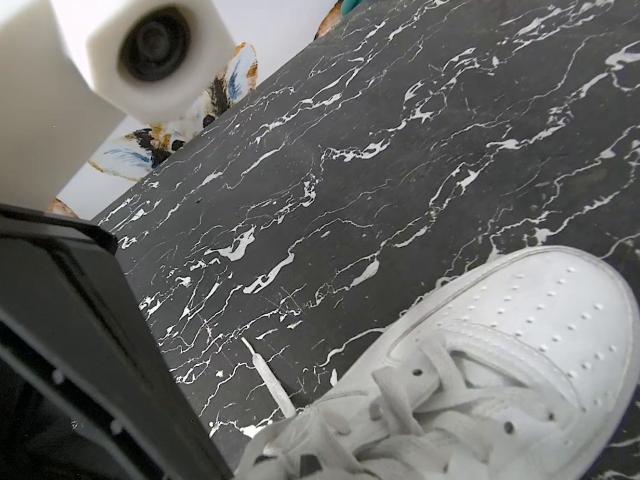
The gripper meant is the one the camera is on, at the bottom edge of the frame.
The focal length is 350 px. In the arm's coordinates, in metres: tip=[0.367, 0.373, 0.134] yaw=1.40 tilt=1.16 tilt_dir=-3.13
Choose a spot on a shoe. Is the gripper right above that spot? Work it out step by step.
Shoe: pixel (469, 417)
Spot straight below the gripper: (289, 472)
Error right in the picture ≈ 0.051 m
Error up in the picture ≈ 0.018 m
Picture right, in the arm's axes = (cos(yaw), sin(yaw)) = (cos(1.40), sin(1.40)) = (0.170, 0.985)
Picture up, in the arm's axes = (-sin(yaw), cos(yaw)) = (-0.985, 0.170)
Move = error right · picture right + error up · picture up = 0.051 · (0.170, 0.985) + 0.018 · (-0.985, 0.170) = (-0.009, 0.053) m
Goal = tip + move = (0.367, 0.373) + (-0.009, 0.053) = (0.358, 0.426) m
Length of the move = √((-0.009)² + 0.053²) = 0.054 m
Lined up (within 0.02 m)? 0.054 ≥ 0.02, so no
